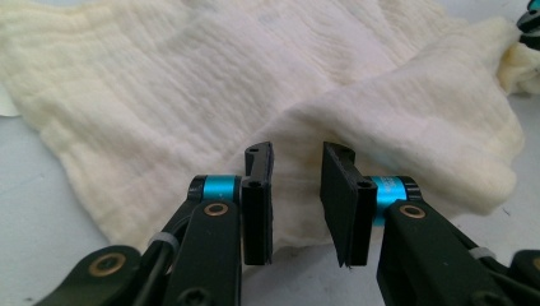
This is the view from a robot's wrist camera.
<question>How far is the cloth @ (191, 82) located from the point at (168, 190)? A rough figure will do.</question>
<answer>2 inches</answer>
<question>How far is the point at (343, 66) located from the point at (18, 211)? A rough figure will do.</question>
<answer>6 inches</answer>
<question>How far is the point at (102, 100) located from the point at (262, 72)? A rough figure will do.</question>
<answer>3 inches</answer>
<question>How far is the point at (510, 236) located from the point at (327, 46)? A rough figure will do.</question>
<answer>5 inches</answer>
